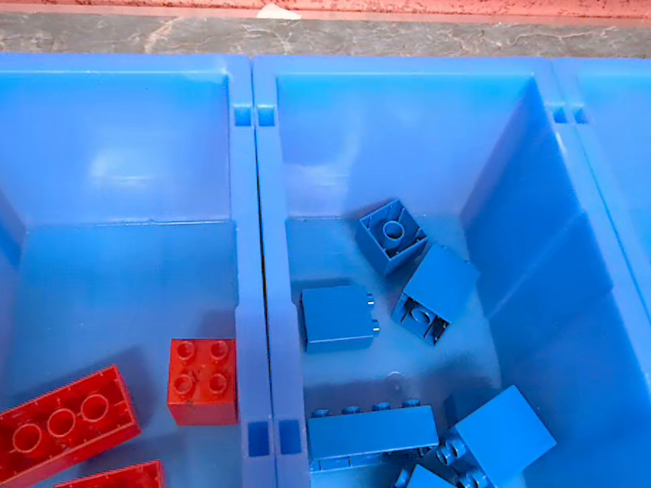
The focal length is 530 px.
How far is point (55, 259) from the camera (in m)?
0.32
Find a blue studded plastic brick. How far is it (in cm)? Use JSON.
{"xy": [340, 327], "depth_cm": 30.0}
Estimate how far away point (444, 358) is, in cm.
31.5
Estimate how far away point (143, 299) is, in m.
0.31
